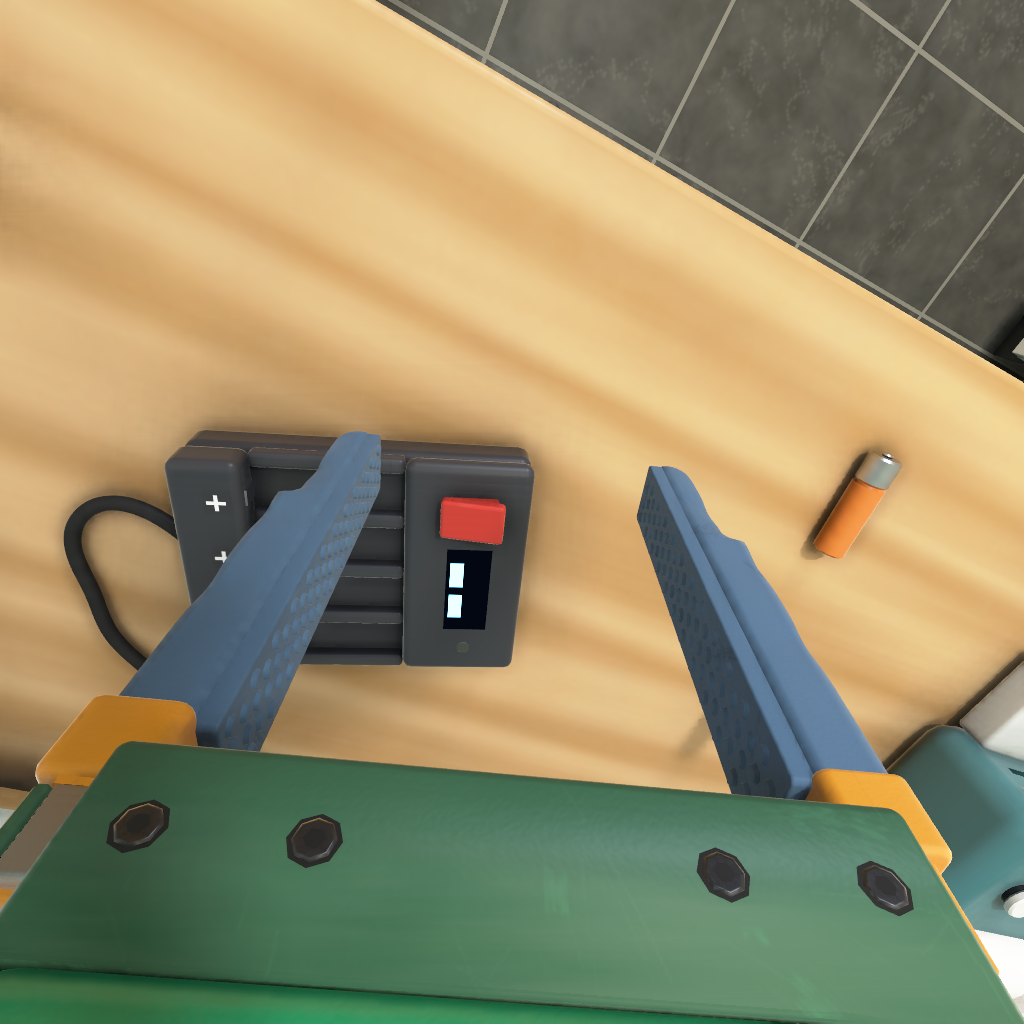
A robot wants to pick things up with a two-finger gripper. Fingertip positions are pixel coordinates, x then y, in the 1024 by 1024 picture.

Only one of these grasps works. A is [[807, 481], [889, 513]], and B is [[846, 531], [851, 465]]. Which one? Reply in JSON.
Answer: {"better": "A", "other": "too_narrow"}

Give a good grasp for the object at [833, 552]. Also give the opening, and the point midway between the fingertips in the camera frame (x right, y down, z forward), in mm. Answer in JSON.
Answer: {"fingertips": [[817, 490], [879, 506]], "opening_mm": 33, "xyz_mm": [152, -6, 271]}

